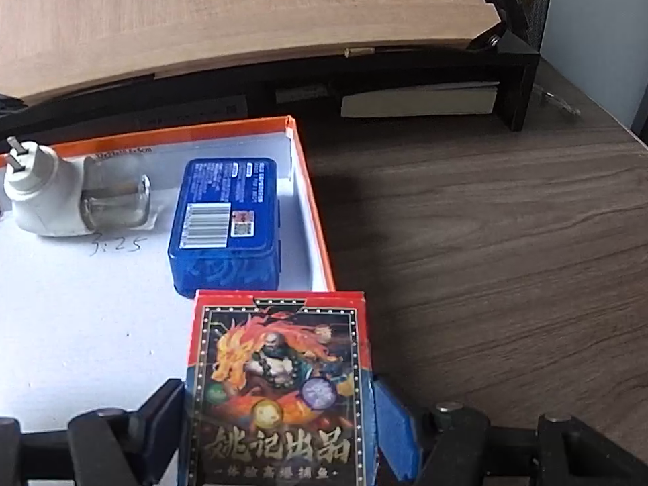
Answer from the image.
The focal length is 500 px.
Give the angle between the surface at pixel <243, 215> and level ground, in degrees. 1
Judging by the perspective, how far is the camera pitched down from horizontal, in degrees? 45
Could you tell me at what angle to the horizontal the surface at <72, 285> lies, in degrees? 0
